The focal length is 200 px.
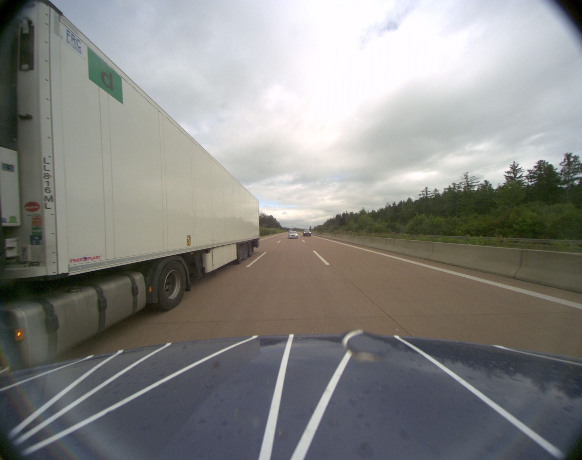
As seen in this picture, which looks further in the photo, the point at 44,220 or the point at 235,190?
the point at 235,190

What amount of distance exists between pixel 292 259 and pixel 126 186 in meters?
8.88

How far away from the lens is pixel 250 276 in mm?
7629

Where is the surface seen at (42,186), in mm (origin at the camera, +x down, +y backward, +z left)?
(-497, -2217, 2707)

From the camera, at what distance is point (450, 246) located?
29.2ft

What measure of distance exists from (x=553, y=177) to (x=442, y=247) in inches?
3725

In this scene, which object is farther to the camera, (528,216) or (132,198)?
(528,216)

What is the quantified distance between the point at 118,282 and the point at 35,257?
1358 mm

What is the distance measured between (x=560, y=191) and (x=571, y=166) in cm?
747

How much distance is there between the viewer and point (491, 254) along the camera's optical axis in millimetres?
6457

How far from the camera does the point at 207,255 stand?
6.25 meters

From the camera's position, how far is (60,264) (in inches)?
87.4

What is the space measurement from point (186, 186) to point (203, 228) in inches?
50.3

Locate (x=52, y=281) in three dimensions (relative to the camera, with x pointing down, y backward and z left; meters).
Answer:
(0.54, -2.22, 2.61)

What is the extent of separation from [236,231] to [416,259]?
8764mm

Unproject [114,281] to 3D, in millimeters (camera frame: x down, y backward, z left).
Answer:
(775, -3187, 2766)

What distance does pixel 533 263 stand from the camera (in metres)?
5.31

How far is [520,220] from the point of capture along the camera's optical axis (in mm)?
36618

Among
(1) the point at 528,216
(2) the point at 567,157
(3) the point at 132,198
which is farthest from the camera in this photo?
(2) the point at 567,157

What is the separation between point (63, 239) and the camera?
225 centimetres

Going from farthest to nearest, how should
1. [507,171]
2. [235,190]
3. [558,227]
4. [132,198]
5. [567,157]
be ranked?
[507,171] → [567,157] → [558,227] → [235,190] → [132,198]

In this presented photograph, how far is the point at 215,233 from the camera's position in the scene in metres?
6.60
